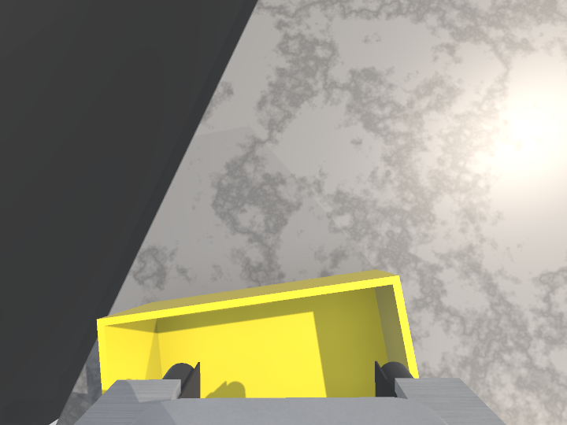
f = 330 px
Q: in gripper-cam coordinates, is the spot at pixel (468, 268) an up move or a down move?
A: Up.
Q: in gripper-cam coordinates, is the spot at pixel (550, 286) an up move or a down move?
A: Up.
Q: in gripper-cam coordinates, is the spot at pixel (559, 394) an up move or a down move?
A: Down.
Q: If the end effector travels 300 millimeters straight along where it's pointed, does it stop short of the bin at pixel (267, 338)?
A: No.
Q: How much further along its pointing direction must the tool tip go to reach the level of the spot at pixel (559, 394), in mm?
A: 117 millimeters.
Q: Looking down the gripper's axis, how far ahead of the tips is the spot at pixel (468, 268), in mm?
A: 135 millimeters.
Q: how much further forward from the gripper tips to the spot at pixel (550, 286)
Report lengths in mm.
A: 128 millimeters.
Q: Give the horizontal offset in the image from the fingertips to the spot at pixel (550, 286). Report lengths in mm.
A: 214 millimeters to the right.
